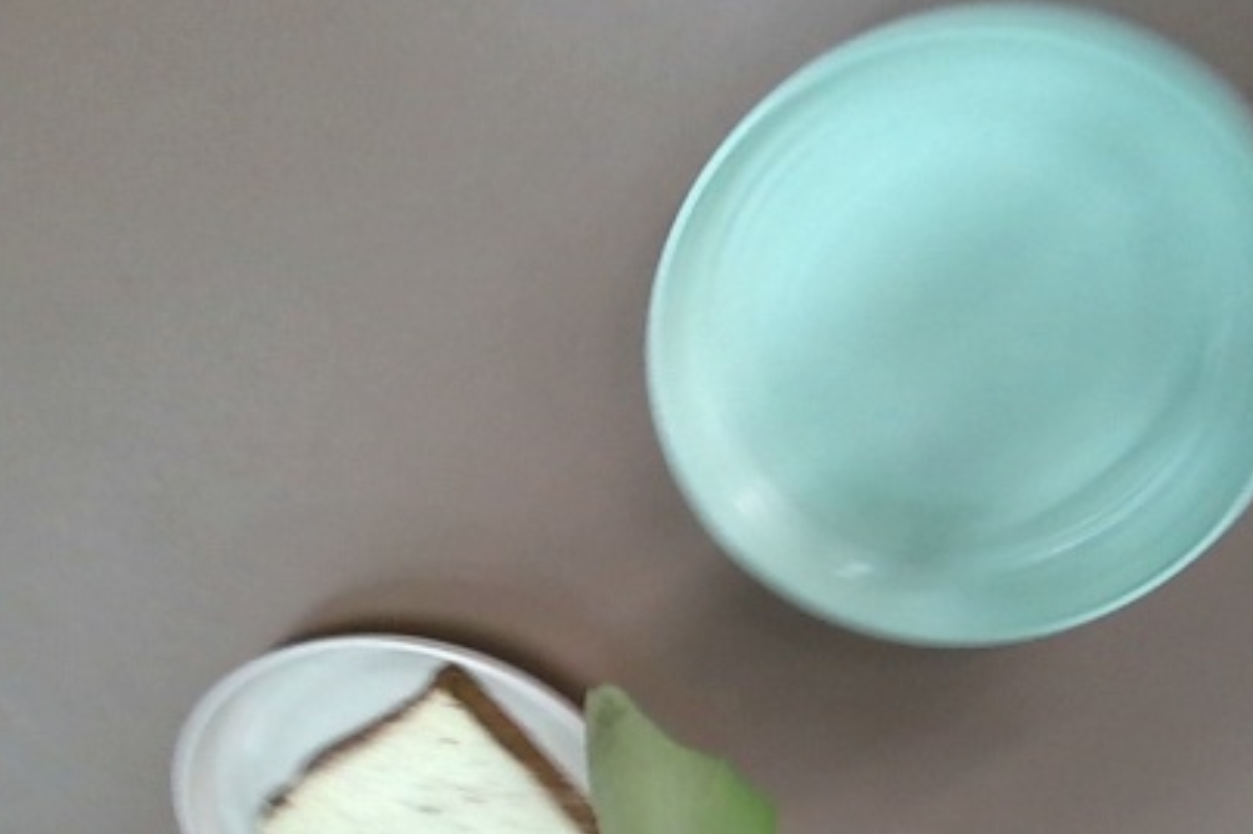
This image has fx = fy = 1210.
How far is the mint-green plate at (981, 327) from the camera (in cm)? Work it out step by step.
Actual span ≈ 20.0 cm
Opposite edges: (844, 48), (1121, 603)
Span in the image = √((1121 − 844)² + (603 − 48)²) = 620 px
Distance = focal length × actual span / span in the image = 1210 × 20.0 / 620 = 39.0 cm
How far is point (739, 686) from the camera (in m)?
0.462
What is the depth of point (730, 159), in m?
0.343
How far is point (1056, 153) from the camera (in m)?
0.350
